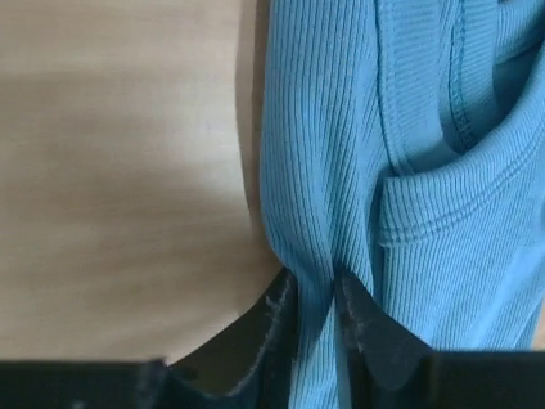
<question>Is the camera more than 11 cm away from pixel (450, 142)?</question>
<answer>Yes.</answer>
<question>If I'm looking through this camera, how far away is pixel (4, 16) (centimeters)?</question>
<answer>10 cm or so.</answer>
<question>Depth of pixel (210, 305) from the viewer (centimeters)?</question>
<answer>Depth: 14 cm.</answer>
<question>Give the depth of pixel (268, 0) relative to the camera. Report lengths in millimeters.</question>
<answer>Pixel (268, 0) sits about 125 mm away.</answer>
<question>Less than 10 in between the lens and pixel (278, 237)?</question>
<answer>Yes.</answer>
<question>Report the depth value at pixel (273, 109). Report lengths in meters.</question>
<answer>Approximately 0.12 m.</answer>
